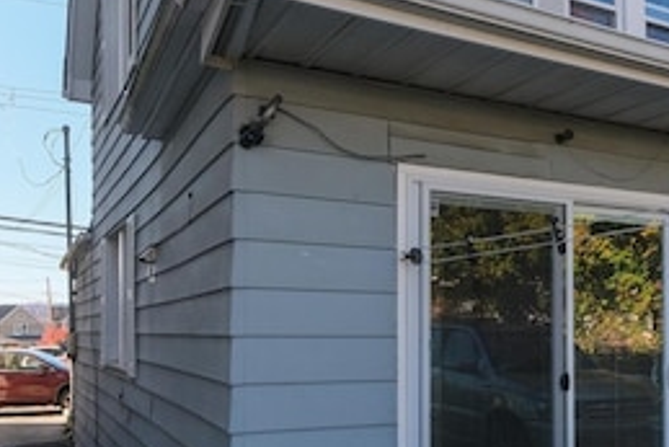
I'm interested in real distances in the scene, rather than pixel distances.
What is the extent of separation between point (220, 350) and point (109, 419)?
14.9 feet

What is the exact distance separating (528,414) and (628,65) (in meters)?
1.82

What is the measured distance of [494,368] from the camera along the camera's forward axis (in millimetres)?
3762

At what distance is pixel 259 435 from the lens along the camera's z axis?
325cm

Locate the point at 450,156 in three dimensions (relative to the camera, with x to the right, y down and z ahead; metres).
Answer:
(0.59, -0.32, 3.75)

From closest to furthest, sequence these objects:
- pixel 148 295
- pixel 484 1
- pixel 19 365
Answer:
1. pixel 484 1
2. pixel 148 295
3. pixel 19 365

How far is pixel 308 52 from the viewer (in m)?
3.37

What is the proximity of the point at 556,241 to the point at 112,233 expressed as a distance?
15.6 ft

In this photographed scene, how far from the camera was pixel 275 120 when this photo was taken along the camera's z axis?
11.2ft

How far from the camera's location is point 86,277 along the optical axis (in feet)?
34.2

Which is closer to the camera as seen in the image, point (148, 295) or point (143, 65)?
point (143, 65)

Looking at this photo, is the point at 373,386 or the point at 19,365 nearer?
the point at 373,386

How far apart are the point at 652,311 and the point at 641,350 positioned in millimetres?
249

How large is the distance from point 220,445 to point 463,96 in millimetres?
2015

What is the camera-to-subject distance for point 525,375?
3.82 metres

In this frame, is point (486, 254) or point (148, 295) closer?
point (486, 254)

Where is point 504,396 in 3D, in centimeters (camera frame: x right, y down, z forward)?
(89, 90, 377)

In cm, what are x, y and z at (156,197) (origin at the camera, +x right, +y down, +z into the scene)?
(-111, -14, 538)

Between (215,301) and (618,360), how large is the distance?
2.22m

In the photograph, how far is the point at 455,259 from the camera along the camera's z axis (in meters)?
3.75

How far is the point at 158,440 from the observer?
500 centimetres

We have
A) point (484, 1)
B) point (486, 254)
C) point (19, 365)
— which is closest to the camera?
point (484, 1)

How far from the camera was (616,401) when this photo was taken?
13.1ft
